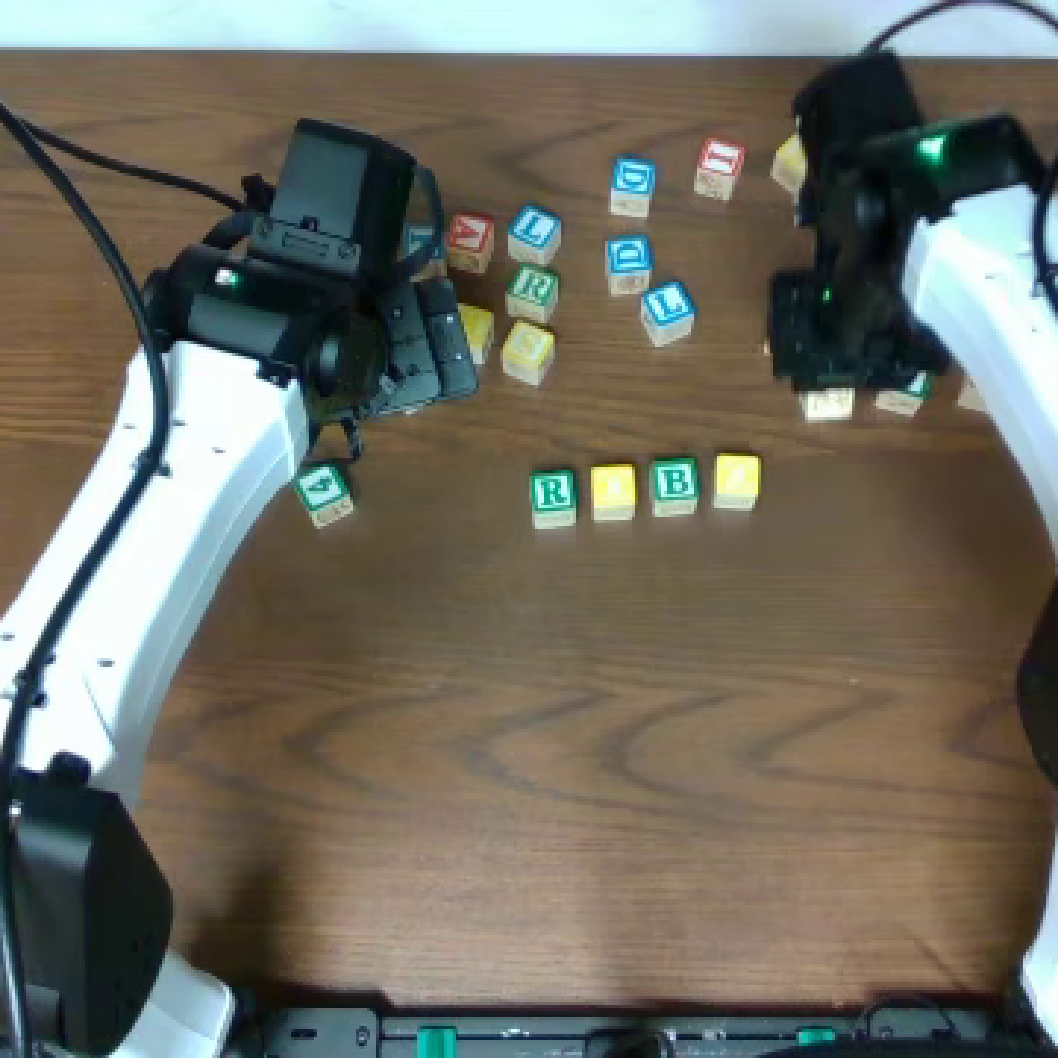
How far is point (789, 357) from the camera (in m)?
0.777
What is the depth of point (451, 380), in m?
0.737
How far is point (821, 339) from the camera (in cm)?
77.6
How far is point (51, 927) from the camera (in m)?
0.420
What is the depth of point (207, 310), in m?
0.528
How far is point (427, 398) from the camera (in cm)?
71.7
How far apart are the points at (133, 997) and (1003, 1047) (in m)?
0.471
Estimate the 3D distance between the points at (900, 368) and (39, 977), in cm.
55.5
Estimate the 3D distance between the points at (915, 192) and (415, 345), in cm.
26.8
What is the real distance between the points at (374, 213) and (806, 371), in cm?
28.5
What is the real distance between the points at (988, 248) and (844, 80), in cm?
15.6
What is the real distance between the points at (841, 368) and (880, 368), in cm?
2.2
